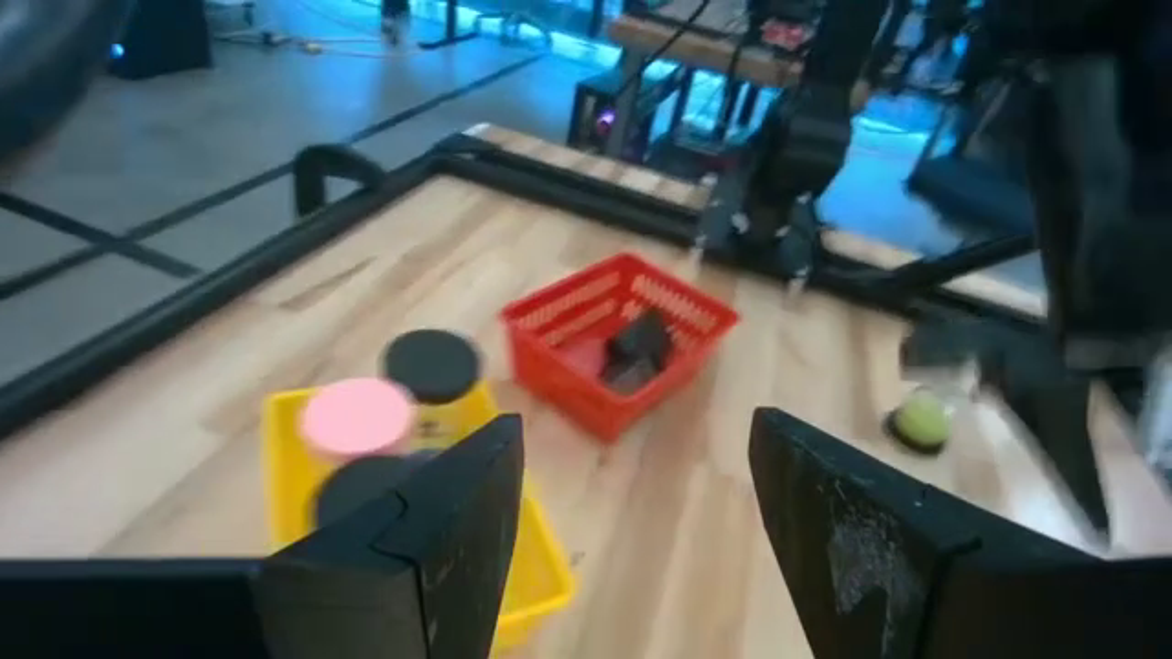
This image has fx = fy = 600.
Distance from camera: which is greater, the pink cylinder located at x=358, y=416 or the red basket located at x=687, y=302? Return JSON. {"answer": "red basket"}
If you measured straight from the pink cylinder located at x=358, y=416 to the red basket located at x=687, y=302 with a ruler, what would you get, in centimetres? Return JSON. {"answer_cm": 29.2}
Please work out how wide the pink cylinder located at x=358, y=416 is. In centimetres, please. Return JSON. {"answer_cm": 4.4}
